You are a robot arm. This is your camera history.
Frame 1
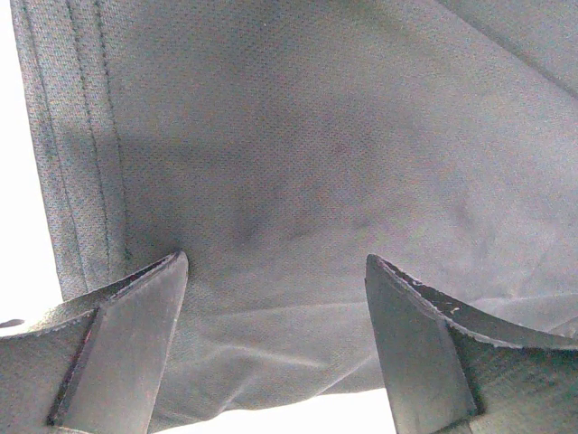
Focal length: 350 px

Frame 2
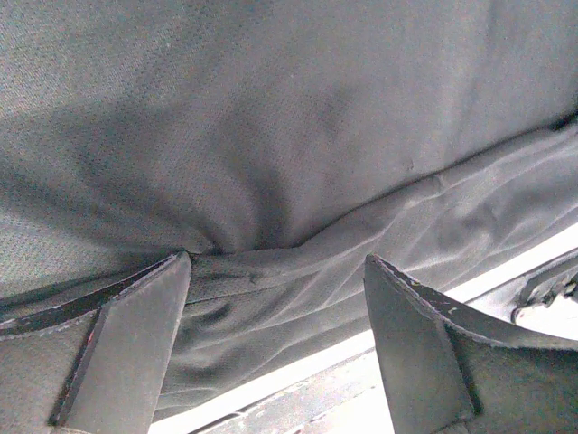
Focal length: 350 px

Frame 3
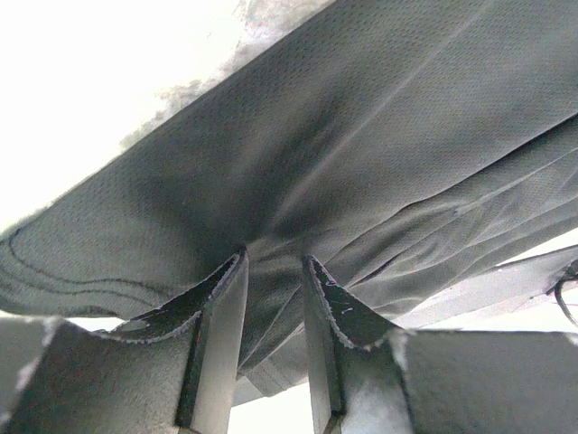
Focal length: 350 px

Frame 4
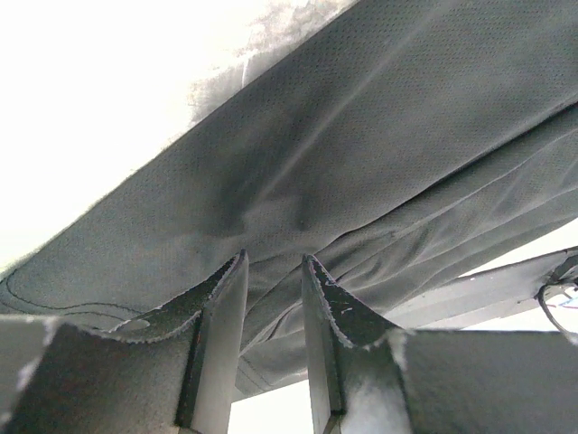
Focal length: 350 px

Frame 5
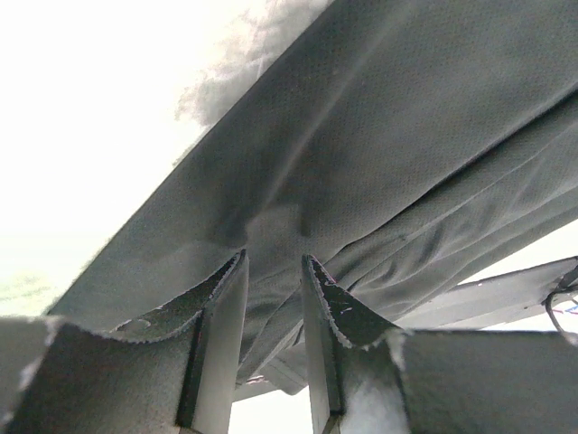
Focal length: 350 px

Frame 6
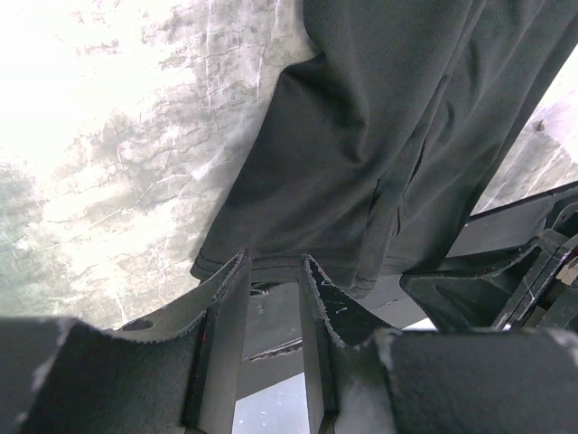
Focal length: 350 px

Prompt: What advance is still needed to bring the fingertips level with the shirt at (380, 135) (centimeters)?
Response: 7.3

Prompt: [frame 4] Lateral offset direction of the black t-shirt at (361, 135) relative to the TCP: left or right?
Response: right

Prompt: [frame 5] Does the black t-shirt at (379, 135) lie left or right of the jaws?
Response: right

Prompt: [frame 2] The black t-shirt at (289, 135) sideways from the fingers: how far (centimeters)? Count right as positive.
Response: +0.6

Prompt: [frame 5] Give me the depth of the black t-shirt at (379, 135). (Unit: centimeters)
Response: 12.7

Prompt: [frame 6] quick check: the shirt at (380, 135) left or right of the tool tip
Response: right

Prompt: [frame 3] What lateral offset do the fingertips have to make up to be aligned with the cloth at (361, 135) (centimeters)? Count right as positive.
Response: +3.2

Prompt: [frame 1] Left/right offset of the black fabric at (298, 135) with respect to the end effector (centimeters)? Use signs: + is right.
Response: +1.0

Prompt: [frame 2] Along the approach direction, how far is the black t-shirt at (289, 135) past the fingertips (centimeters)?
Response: 2.7

